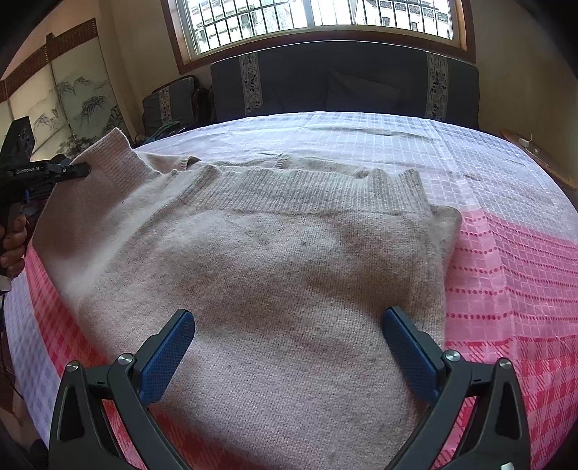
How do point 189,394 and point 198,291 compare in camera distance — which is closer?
point 189,394

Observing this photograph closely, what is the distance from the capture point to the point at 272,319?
118mm

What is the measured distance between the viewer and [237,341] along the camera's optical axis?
0.113 metres

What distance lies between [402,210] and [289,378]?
0.404ft

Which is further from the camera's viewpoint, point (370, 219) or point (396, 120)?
point (396, 120)

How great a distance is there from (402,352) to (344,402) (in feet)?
0.118

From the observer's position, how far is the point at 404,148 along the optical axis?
0.875 feet

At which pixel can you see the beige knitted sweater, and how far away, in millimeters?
(289, 260), 133 millimeters

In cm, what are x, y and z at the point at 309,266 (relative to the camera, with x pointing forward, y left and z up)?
(12.9, -1.2, -1.2)

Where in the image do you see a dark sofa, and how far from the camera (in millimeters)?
(343,90), 845 millimeters

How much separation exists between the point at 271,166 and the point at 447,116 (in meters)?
1.130

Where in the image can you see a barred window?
[314, 21]

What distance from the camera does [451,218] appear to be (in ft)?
0.465

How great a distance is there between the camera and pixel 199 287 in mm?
131

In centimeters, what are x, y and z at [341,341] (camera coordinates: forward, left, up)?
(10.3, -2.7, -4.8)

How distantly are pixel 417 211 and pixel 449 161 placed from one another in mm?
196

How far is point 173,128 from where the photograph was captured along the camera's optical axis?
103.8 cm

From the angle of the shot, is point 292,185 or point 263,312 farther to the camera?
point 292,185

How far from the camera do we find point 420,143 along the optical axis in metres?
0.274

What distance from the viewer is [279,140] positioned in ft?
1.072
